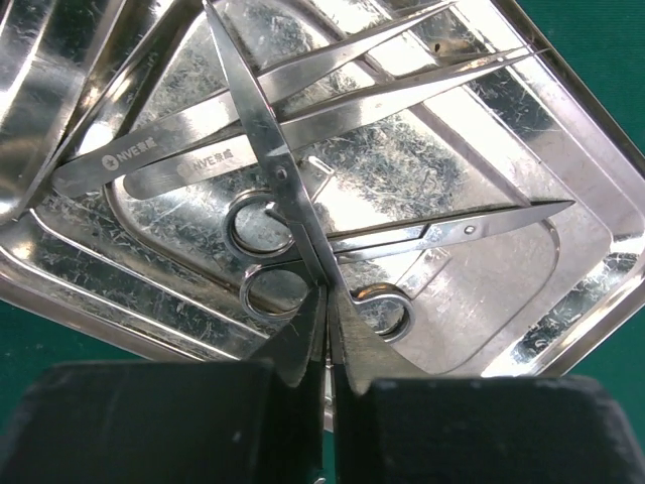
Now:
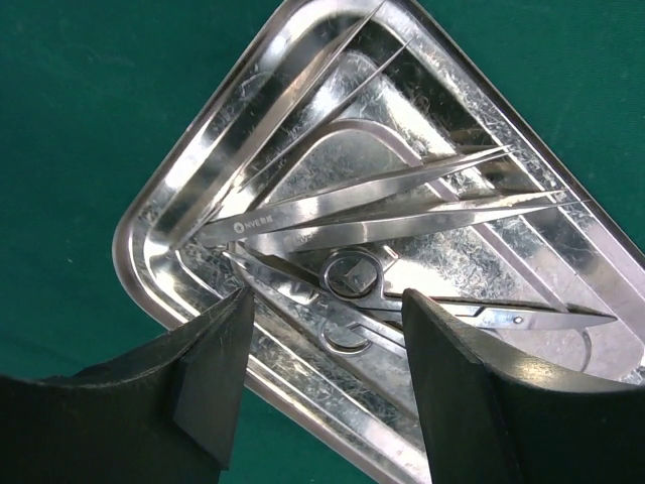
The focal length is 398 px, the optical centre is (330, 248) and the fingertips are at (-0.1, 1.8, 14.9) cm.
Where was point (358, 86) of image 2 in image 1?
out of view
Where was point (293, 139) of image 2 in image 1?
[158, 18]
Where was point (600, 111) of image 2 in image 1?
out of view
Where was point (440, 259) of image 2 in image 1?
[386, 166]
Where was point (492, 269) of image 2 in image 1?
[448, 170]
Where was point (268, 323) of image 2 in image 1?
[183, 284]
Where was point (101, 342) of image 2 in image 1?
out of view
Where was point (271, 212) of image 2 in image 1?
[151, 132]
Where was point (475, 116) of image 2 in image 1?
out of view
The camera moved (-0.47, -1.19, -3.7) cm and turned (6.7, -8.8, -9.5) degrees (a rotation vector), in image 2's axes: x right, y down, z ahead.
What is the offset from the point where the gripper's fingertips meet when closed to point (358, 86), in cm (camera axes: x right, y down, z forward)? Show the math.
Same point in image 1: out of view, so can't triangulate
Estimated depth ≈ 14.6 cm
Right of the camera = (x − centre x) × depth ÷ focal length = (358 − 330) × 14.6 ÷ 398 = 1.0 cm
Down from the camera = (y − centre y) × depth ÷ focal length = (86 − 248) × 14.6 ÷ 398 = -5.9 cm
Offset = (right, down, depth) − fingertips = (1.0, -5.9, 14.6) − (-0.1, 1.8, 14.9) = (1.1, -7.7, -0.3) cm
Would the fingertips close on that exact spot? no
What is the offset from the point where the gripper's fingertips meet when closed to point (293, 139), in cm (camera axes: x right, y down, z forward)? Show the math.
Same point in image 1: (158, 18)
Lens distortion: small
Corrected for the turn = (158, 18) rotated by (-6.7, 8.8, 9.5) degrees = (266, 67)
Parallax in y = 67 − 139 = -72 px
Pixels from centre = 67 − 248 = -181 px
Depth = (focal length × move down − pixels from centre × move ahead) ÷ parallax = (398 × (-1.19) − (-181) × (-3.7)) ÷ (-72) = (-473.62 − 669.7) ÷ (-72) = -1143.32 ÷ (-72) = 15.9 cm
Right of the camera = (x − centre x) × depth ÷ focal length = (293 − 330) × 15.9 ÷ 398 = -1.5 cm
Down from the camera = (y − centre y) × depth ÷ focal length = (139 − 248) × 15.9 ÷ 398 = -4.4 cm
Offset = (right, down, depth) − fingertips = (-1.5, -4.4, 15.9) − (-0.1, 1.8, 14.9) = (-1.4, -6.2, 1.0) cm
Would the fingertips close on that exact spot? no
